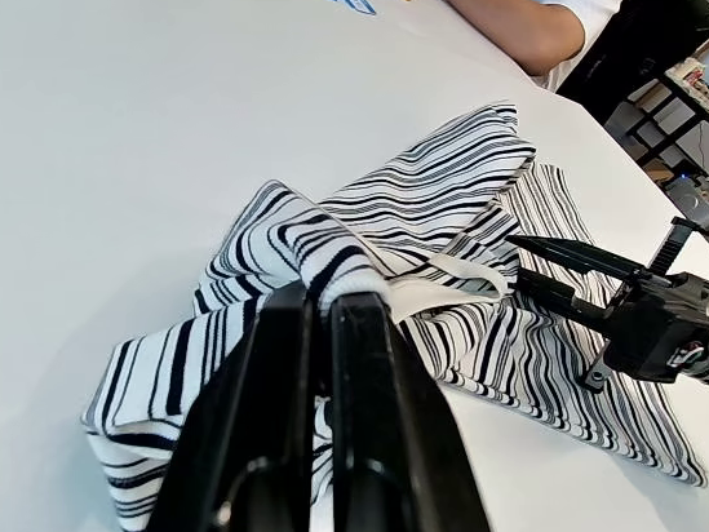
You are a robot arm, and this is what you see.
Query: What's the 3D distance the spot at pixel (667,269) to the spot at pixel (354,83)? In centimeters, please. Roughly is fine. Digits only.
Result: 29
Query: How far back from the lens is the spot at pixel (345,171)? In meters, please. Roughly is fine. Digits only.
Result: 0.28
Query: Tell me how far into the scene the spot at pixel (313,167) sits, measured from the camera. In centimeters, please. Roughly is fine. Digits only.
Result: 27
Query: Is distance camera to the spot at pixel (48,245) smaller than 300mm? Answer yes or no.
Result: Yes.
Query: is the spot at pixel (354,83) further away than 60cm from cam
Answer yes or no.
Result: No.
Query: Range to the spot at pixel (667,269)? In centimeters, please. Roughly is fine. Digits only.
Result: 25
